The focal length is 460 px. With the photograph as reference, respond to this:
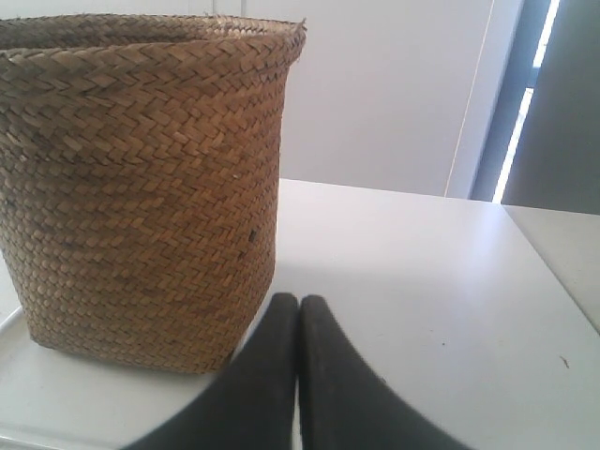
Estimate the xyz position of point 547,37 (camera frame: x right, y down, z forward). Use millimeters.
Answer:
(527, -357, 991)

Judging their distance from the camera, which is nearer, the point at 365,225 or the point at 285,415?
the point at 285,415

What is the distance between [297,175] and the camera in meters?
1.16

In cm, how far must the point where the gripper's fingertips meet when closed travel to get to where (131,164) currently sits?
17.2

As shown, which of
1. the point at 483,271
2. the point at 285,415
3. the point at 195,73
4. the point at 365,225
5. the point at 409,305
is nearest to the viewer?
the point at 285,415

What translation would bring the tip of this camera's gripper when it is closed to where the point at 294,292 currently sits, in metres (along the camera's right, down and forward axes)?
(-0.003, 0.057, 0.355)

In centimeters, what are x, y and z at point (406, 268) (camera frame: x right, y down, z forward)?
(12.5, 7.2, 53.5)

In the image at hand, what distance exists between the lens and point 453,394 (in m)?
0.37

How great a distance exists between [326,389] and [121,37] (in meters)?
0.44

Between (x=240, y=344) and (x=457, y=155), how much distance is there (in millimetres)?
886

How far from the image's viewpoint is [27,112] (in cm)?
23.1

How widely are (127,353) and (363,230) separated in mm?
359

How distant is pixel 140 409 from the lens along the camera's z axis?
33.0cm

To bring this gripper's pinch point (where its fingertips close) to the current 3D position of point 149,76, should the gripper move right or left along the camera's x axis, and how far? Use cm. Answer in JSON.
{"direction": "left", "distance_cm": 7.2}

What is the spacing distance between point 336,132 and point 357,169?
10.9 cm

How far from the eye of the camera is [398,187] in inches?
45.89

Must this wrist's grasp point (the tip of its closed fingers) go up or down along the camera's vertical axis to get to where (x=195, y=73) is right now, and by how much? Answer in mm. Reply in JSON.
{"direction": "up", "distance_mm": 99}

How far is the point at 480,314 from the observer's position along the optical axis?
465 millimetres

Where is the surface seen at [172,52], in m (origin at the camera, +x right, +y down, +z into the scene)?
(-0.061, -0.075, 0.226)

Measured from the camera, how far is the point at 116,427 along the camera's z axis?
12.38 inches

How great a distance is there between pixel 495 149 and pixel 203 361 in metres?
0.98

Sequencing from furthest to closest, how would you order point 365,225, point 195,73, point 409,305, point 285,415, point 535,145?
point 535,145
point 365,225
point 409,305
point 195,73
point 285,415

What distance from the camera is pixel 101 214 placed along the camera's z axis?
10.63 inches

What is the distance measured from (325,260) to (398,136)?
650 mm

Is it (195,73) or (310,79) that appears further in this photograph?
(310,79)

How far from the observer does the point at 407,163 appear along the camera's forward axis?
44.83 inches

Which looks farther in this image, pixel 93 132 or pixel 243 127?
pixel 243 127
